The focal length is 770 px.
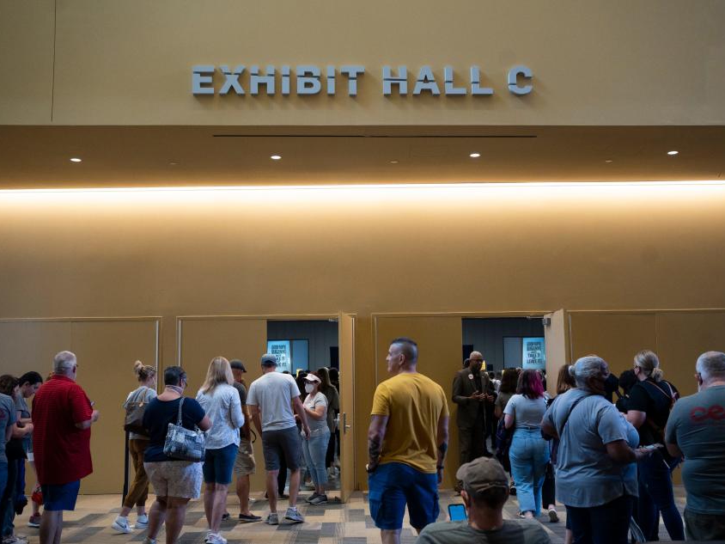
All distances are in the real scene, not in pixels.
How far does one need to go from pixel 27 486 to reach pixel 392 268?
527 centimetres

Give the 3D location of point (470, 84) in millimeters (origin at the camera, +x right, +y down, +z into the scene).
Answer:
(1049, -1823, 7473)

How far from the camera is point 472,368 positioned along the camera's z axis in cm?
932

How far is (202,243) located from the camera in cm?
1007

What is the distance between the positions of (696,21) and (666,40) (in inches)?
14.5

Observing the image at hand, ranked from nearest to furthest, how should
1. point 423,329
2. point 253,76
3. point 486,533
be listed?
1. point 486,533
2. point 253,76
3. point 423,329

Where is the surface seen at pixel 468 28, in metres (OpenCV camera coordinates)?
(1.05, -2.40, 7.57)

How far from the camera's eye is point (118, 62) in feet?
24.1

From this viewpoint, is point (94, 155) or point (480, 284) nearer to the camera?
point (94, 155)

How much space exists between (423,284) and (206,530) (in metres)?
4.21

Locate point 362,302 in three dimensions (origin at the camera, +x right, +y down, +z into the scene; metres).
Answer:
(-0.01, 0.39, 10.00)

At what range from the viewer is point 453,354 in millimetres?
9731

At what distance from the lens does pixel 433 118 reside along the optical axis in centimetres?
743

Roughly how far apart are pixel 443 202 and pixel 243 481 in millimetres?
4484

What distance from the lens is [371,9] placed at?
7.55 meters

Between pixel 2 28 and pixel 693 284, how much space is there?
28.4ft

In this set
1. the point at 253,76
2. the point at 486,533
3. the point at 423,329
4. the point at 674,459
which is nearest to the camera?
the point at 486,533

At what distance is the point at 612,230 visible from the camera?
10153 millimetres

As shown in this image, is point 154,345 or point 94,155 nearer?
point 94,155

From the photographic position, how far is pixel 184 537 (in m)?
7.07

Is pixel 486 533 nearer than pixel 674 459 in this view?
Yes

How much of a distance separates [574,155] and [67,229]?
647 centimetres

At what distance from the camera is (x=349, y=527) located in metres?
7.42
